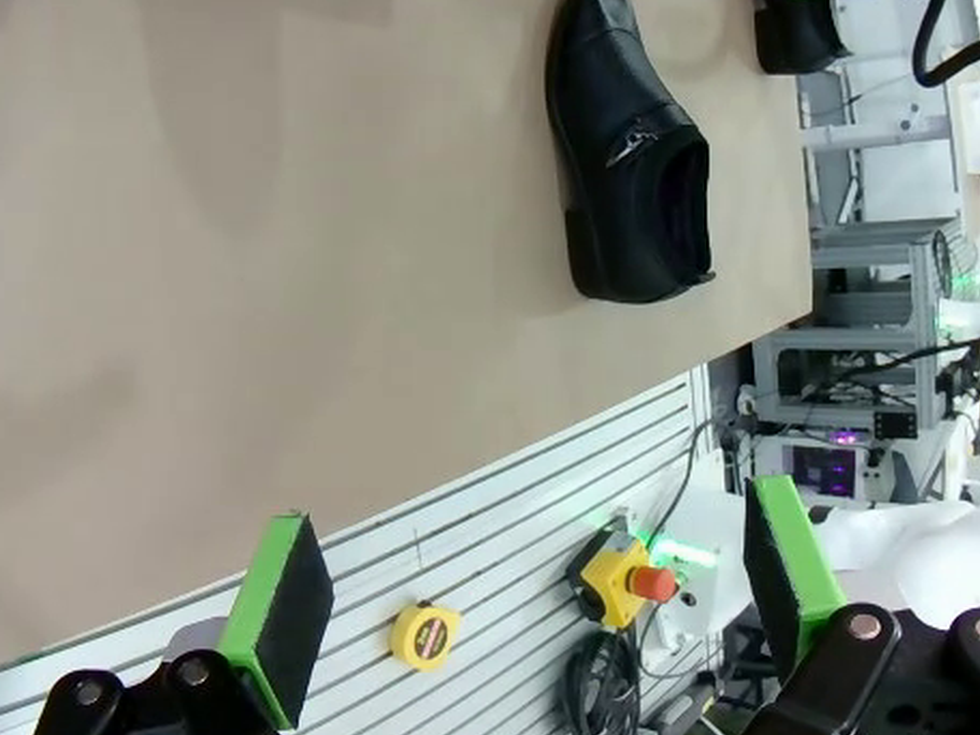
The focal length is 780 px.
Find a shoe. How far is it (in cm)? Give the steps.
Pixel: (637, 157)
Edge pixels: (557, 142), (693, 122)
Size in the image = sqrt((693 - 557)^2 + (142 - 122)^2) = 137 px
Physical size ≈ 10.4 cm
Distance from the camera = focal length * physical size / size in the image = 780 * 10.4 / 137 = 59.2 cm
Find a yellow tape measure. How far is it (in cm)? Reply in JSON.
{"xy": [426, 630], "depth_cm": 64.2}
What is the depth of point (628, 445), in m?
0.906
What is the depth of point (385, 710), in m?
0.627
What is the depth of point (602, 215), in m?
0.572
